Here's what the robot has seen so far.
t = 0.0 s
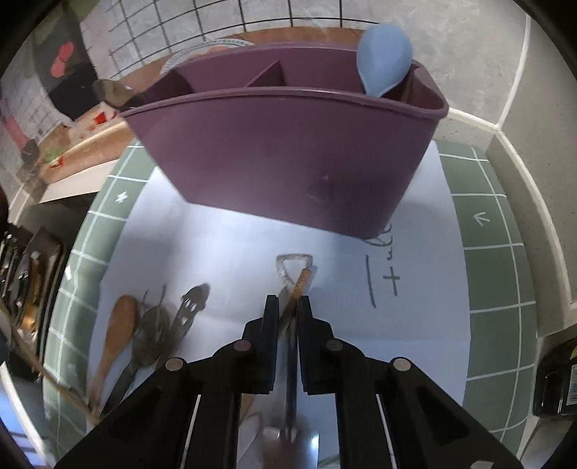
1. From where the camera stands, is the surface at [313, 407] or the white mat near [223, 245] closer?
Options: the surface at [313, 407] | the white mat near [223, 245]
the surface at [313, 407]
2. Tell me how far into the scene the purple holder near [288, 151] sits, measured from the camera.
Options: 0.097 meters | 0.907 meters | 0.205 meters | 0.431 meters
0.097 meters
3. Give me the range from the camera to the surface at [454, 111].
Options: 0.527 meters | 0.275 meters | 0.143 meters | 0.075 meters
0.143 meters
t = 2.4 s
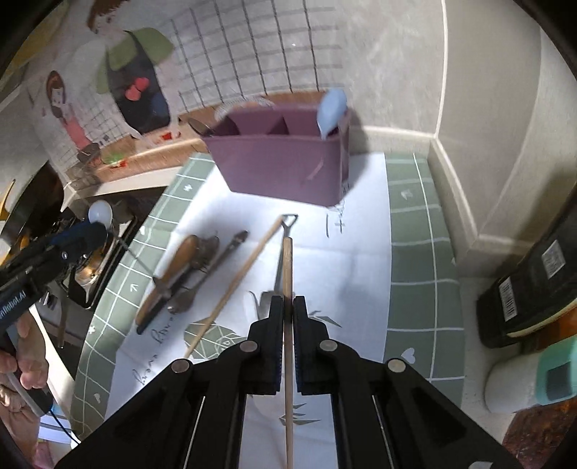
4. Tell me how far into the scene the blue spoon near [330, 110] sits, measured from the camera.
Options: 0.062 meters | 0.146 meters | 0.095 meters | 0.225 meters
0.225 meters
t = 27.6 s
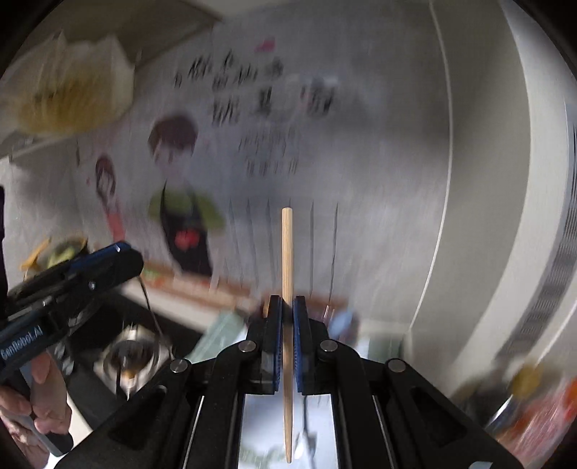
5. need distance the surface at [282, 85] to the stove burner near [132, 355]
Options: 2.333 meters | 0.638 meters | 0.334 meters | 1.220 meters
0.638 meters
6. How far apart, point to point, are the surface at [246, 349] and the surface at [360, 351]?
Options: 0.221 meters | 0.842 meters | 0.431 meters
0.431 meters
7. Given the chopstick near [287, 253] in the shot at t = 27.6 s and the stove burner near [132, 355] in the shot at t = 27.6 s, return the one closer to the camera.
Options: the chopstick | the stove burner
the chopstick
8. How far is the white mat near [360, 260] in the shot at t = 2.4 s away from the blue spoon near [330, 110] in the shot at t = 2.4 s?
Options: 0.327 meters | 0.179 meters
0.179 meters
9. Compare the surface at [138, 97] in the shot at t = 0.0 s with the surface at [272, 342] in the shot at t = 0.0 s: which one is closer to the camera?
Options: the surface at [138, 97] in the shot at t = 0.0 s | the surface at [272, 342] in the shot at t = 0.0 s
the surface at [272, 342] in the shot at t = 0.0 s
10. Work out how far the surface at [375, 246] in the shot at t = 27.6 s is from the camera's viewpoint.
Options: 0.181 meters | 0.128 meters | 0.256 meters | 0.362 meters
0.362 meters
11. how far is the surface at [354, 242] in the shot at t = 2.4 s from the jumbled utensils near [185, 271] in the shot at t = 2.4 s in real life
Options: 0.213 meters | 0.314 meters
0.213 meters
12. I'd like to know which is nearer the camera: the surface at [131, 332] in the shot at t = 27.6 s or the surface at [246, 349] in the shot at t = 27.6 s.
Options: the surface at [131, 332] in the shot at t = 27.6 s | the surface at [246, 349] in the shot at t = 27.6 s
the surface at [246, 349] in the shot at t = 27.6 s
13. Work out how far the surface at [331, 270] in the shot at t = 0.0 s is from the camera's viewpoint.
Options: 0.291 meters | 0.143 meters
0.143 meters
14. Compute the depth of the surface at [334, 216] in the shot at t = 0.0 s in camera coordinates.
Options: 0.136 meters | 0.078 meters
0.136 meters
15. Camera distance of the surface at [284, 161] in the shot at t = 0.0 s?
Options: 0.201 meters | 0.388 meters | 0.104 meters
0.104 meters
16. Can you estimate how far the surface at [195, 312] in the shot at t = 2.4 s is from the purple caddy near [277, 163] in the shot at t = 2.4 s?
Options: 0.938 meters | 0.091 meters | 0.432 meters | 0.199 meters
0.199 meters
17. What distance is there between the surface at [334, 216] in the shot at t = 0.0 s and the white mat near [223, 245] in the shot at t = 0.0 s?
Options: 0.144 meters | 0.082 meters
0.082 meters
